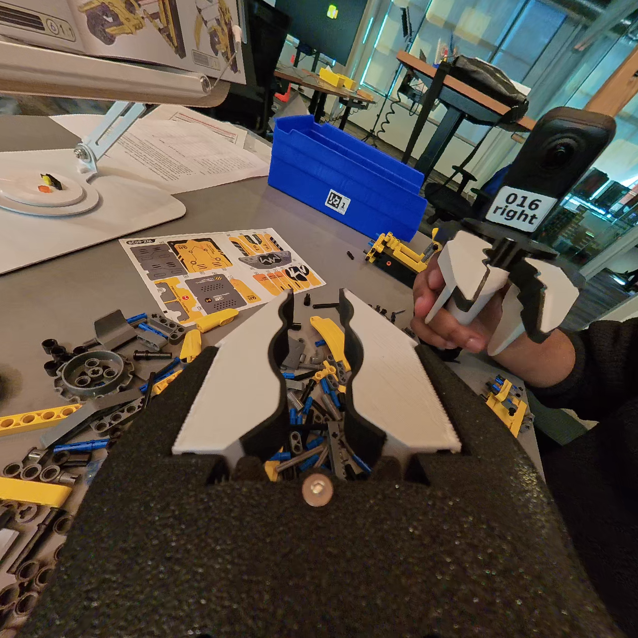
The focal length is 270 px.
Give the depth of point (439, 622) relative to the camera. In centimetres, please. About 3.8 cm.
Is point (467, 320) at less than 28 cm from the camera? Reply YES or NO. YES
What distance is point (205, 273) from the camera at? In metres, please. Looks like 0.283 m.
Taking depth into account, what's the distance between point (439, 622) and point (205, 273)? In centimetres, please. About 29.5 cm apart.
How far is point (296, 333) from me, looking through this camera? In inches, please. 10.8 in, roughly.
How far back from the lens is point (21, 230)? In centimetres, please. About 23.1 cm from the camera.
